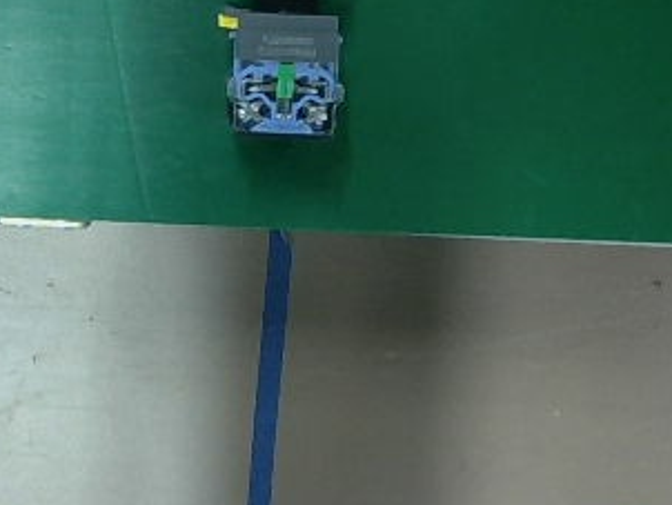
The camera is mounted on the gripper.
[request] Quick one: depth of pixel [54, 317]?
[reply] ~43.3 cm.
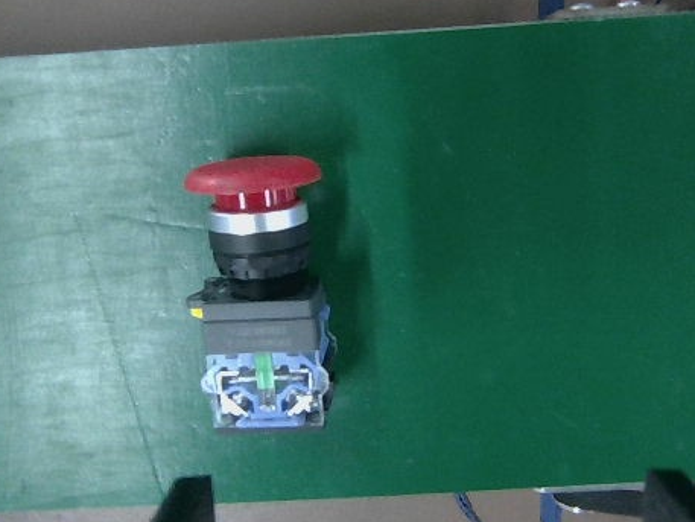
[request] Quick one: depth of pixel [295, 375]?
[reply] ~20.6 cm.
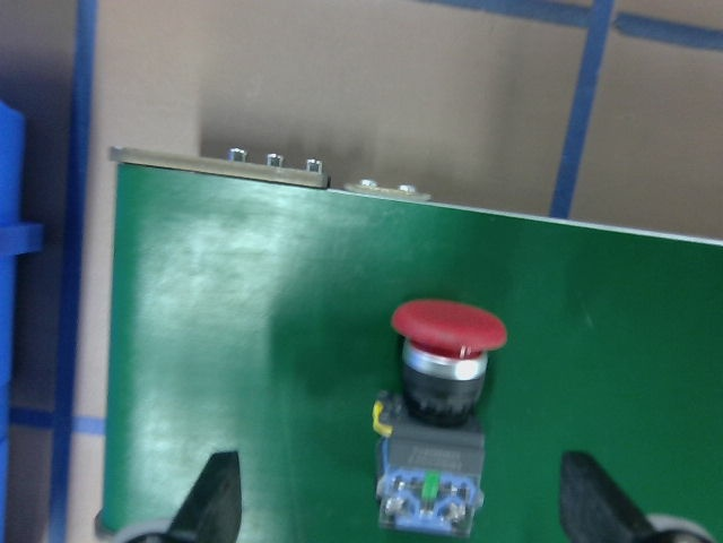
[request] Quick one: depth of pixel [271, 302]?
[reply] ~20.2 cm.
